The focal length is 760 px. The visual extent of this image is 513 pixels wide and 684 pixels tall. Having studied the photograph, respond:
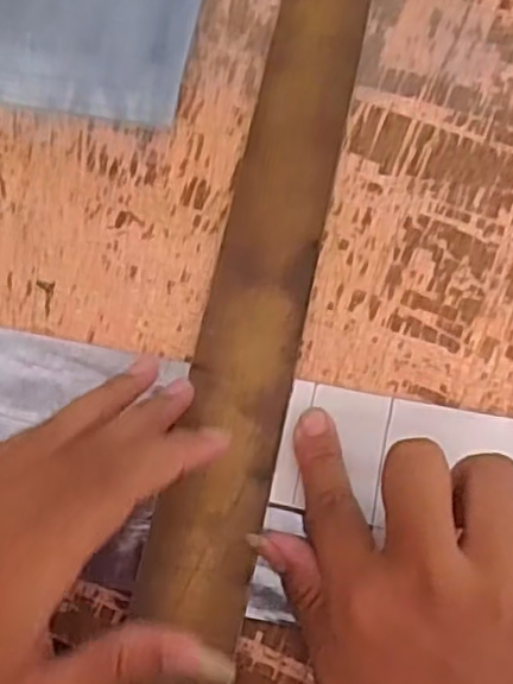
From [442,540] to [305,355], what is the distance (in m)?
0.12

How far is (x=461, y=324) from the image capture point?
1.188ft

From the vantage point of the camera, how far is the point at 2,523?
25.3 cm

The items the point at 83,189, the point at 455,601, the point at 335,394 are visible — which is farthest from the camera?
the point at 83,189

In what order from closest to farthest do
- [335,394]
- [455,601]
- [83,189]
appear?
[455,601] < [335,394] < [83,189]

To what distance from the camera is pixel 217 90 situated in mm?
409

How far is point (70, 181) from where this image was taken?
393 mm

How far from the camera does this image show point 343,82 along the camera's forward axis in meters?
0.41

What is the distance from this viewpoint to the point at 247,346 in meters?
0.35

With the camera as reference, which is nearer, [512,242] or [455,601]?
[455,601]

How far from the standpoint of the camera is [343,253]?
1.233ft

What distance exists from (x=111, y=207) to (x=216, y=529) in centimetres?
17.0

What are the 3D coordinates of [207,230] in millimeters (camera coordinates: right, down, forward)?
(-24, -54, 382)

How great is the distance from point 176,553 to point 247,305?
0.392 ft

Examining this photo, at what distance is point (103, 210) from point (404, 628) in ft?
0.80

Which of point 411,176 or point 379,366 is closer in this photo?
point 379,366

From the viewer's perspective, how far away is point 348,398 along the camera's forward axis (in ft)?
1.14

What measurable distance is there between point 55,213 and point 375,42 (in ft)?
0.63

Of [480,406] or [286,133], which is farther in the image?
[286,133]

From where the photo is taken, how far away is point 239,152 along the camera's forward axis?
398 mm

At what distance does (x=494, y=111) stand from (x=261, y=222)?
0.446ft

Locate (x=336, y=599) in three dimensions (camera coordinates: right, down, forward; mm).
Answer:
(29, 94, 272)

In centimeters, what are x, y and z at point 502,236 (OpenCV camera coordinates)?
(12.0, -5.0, 37.8)
